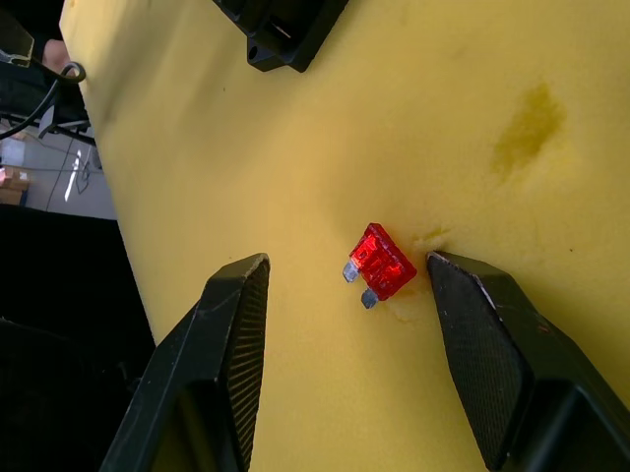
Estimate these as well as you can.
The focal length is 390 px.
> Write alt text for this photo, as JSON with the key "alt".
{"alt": "A small red blade fuse on a yellow surface between two black gripper jaws."}
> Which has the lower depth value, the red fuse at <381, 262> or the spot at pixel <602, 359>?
I'd say the spot at pixel <602, 359>.
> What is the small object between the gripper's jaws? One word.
Fuse
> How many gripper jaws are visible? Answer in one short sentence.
Two gripper jaws are visible.
